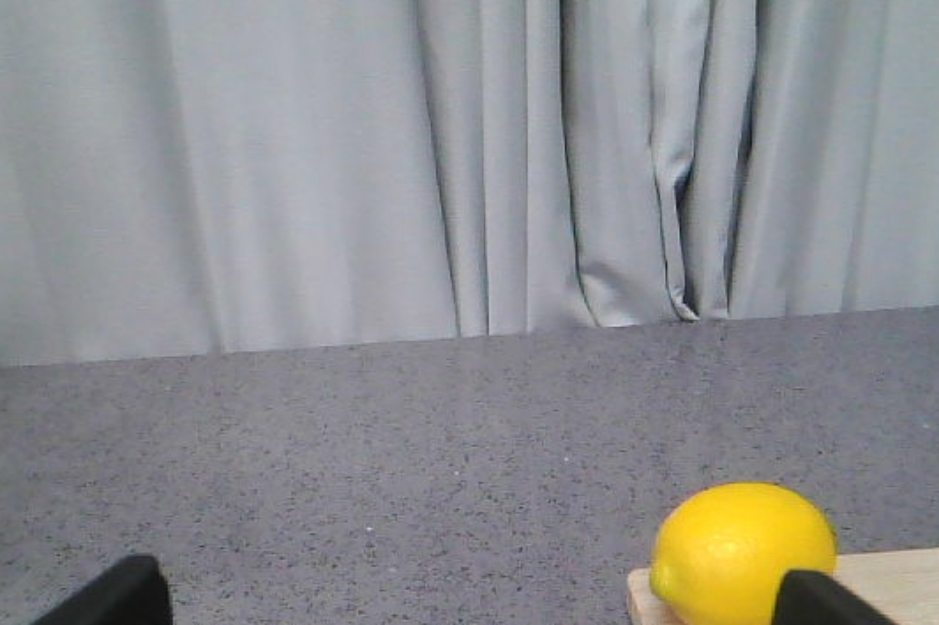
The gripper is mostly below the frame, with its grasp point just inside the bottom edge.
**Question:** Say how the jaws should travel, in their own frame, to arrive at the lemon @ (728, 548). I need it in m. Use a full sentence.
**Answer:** In the gripper's frame, the offset from the fingertips to the lemon @ (728, 548) is 0.110 m right, 0.125 m down and 0.220 m forward.

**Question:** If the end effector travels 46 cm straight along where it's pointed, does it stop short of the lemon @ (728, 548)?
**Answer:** no

